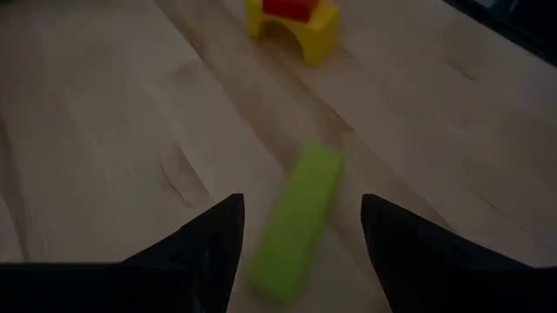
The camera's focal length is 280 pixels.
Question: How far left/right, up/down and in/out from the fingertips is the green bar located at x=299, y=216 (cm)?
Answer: 0.1 cm left, 1.5 cm down, 1.8 cm forward.

